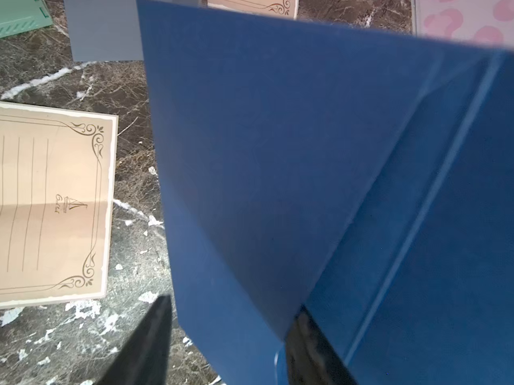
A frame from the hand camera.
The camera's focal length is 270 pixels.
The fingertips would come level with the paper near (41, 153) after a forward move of 0.183 meters.
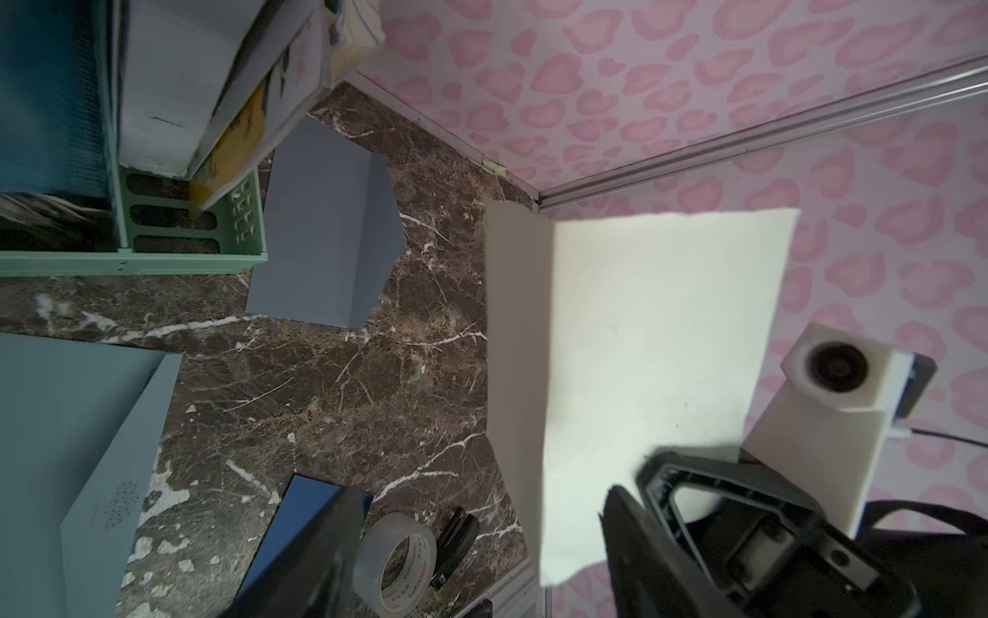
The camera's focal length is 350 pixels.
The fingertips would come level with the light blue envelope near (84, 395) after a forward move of 0.143 meters.
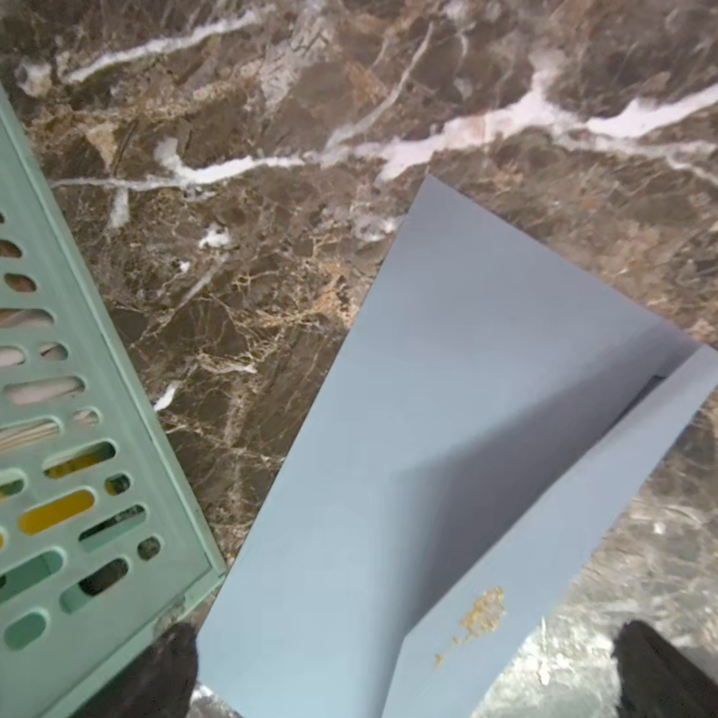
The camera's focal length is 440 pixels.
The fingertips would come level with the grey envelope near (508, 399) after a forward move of 0.072 meters.
